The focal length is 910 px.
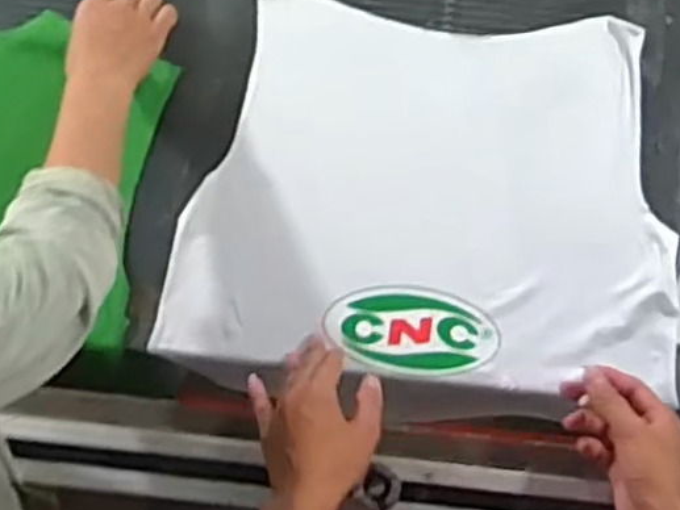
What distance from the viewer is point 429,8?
88.7cm

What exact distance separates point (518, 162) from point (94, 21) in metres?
0.40

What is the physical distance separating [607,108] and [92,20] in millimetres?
472

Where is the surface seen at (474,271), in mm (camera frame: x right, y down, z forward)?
(123, 15, 818)

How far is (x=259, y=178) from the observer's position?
0.84 metres

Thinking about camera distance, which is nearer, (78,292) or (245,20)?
(78,292)

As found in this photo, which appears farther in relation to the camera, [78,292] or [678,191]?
[678,191]

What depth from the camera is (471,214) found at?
83.2cm

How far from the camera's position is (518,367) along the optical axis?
2.572 ft

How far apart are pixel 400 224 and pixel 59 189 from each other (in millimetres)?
301

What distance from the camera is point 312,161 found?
0.85 m

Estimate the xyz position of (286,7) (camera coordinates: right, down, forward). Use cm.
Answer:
(-5.1, -24.3, 89.3)

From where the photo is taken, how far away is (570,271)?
809 millimetres

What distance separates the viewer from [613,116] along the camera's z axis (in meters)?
0.84

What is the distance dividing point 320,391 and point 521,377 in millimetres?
183

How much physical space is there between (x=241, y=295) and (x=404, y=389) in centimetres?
16.6

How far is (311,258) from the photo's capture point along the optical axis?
826 mm

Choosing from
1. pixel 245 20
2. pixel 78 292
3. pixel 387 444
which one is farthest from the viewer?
pixel 245 20

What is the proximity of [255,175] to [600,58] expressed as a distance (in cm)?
34.7

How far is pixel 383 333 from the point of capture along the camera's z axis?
2.652 ft

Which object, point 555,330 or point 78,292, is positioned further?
point 555,330

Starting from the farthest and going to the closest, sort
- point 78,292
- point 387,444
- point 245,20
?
point 245,20 > point 387,444 > point 78,292

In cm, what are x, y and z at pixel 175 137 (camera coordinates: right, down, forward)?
(-15.1, -11.1, 86.9)
